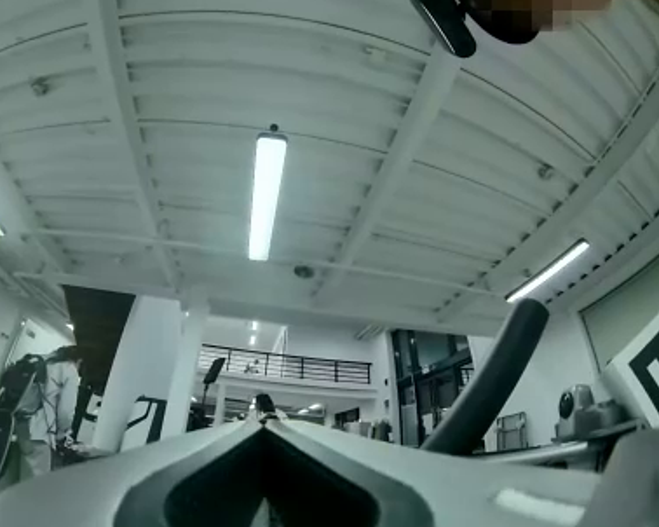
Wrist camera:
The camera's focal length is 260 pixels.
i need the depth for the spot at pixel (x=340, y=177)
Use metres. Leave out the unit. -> 2.03
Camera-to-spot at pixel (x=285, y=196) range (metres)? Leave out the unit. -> 2.13
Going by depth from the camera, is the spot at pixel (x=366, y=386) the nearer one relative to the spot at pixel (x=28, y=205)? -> Nope.
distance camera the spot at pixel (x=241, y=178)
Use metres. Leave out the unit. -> 1.95
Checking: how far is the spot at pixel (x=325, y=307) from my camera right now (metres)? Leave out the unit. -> 3.29
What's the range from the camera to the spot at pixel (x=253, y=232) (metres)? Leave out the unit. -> 1.99
